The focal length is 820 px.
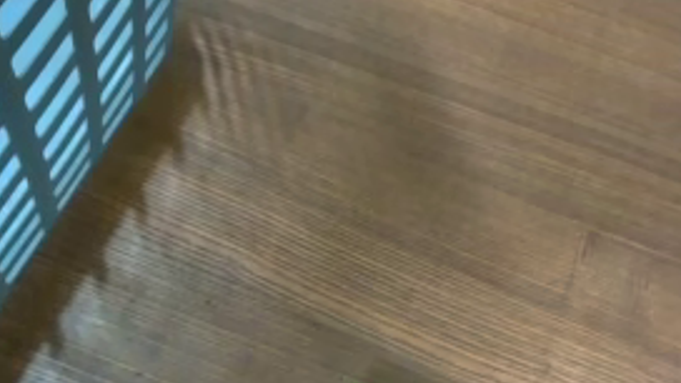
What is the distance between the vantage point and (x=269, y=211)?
1.371 feet

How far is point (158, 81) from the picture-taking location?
43.5 centimetres

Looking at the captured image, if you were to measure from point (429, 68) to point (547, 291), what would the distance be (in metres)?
0.139

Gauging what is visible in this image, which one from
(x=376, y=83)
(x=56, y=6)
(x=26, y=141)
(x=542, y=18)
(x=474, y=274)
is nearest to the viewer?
(x=56, y=6)

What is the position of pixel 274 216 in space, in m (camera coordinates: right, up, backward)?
(-0.034, -0.012, -0.418)

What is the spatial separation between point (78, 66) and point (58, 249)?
14.7 centimetres

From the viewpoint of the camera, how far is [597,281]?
42.9 cm

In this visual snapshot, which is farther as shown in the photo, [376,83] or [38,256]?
[376,83]

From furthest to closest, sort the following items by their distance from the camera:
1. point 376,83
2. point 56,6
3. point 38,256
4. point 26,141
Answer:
point 376,83 → point 38,256 → point 26,141 → point 56,6

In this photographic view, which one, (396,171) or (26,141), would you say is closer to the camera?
(26,141)

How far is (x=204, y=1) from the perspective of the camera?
0.457 metres

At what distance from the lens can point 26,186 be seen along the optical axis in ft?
0.952

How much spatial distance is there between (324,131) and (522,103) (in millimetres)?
116

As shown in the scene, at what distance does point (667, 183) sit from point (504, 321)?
0.422 feet

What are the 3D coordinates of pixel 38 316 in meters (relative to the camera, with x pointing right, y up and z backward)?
(-0.141, -0.058, -0.384)

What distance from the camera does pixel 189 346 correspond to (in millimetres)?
390

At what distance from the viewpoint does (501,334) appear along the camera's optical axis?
41.3 cm

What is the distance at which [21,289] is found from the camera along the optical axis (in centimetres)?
38.7

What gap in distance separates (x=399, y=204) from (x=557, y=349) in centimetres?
10.7

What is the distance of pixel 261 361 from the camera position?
1.286ft

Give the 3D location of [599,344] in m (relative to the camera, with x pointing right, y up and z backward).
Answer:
(0.131, -0.076, -0.417)

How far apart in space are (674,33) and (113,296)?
0.361m
